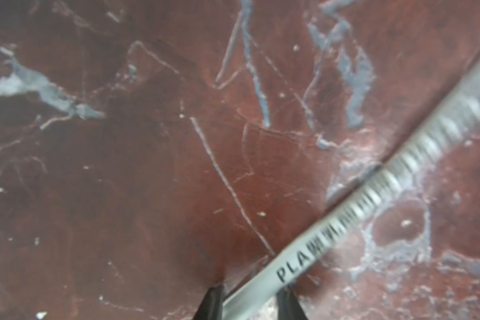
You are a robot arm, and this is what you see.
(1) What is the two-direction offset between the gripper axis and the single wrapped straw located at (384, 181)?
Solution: 5.0 cm to the right, then 4.7 cm up
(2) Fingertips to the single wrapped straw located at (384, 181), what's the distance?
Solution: ~6.9 cm
